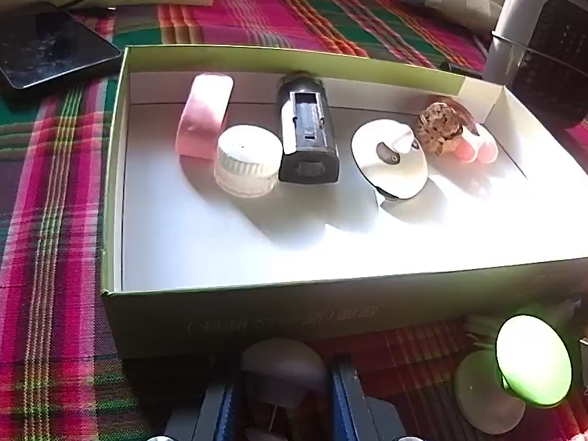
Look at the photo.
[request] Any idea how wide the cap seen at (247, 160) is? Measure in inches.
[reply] About 1.0 inches.
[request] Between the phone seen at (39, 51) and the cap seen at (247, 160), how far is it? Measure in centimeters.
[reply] About 18.0 centimeters.
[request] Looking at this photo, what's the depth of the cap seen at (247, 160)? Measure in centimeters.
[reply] About 16.3 centimeters.
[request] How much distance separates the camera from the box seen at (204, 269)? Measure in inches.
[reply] About 5.9 inches.
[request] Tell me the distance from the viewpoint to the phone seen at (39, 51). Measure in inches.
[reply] About 8.6 inches.
